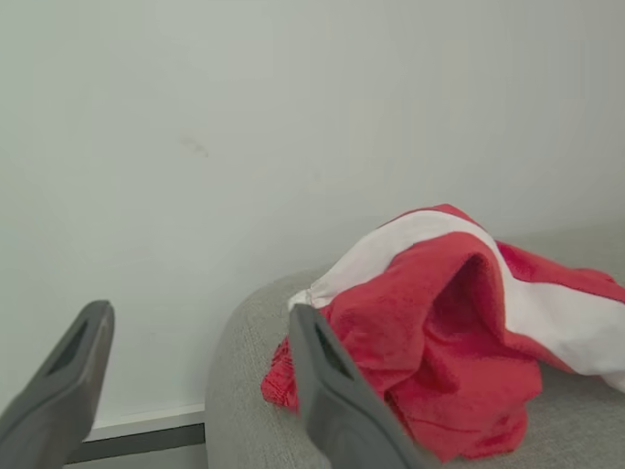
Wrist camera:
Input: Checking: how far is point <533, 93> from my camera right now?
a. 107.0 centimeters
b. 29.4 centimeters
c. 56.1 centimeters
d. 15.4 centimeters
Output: c. 56.1 centimeters
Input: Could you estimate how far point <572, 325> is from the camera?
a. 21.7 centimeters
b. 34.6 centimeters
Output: a. 21.7 centimeters
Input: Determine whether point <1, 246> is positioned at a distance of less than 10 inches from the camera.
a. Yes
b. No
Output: b. No
